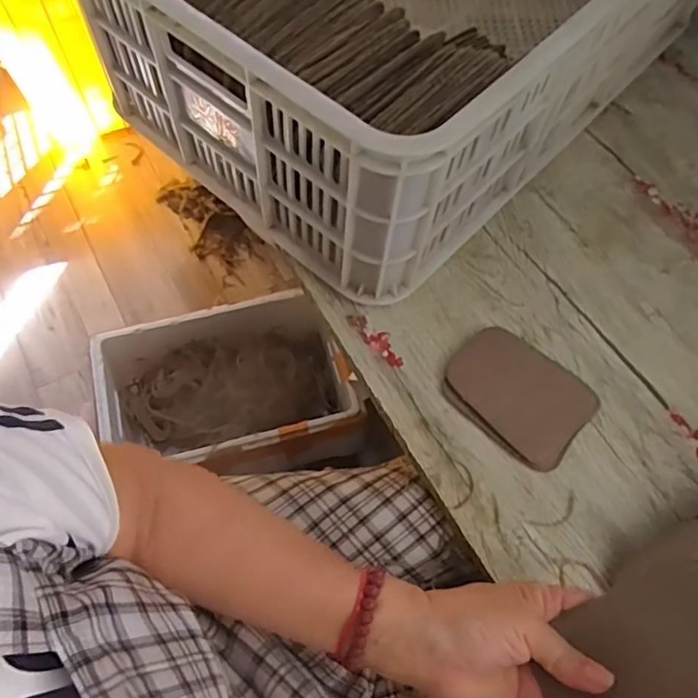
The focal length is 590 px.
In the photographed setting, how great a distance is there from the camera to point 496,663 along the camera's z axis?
33.3 cm

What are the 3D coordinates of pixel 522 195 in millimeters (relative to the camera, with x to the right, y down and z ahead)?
(182, -160, 647)

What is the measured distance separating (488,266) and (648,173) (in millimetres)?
232

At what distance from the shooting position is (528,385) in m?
0.52

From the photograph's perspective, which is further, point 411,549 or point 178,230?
point 178,230

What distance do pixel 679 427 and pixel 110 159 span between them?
1447 millimetres

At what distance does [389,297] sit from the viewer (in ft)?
1.85

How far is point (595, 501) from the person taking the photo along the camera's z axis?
0.49 m

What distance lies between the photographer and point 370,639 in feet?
1.12

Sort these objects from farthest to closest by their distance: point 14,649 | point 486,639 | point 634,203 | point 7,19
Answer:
point 7,19 → point 634,203 → point 486,639 → point 14,649

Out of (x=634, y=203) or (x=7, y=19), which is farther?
(x=7, y=19)

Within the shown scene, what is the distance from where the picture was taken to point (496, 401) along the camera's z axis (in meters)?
0.52

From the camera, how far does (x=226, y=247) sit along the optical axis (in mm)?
1339

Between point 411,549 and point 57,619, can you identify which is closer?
point 57,619

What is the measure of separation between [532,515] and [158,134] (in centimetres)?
54.7

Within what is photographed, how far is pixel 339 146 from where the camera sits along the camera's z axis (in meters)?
0.43

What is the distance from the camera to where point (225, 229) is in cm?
134.9

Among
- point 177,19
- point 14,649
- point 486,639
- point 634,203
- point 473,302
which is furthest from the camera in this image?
point 634,203

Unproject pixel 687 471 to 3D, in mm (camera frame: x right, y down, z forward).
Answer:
(284, 104, 506)

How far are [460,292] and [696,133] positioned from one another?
364 millimetres

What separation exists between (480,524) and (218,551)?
223 mm

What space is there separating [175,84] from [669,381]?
0.52 m

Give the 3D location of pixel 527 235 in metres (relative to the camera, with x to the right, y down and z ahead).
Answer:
(0.181, -0.114, 0.625)
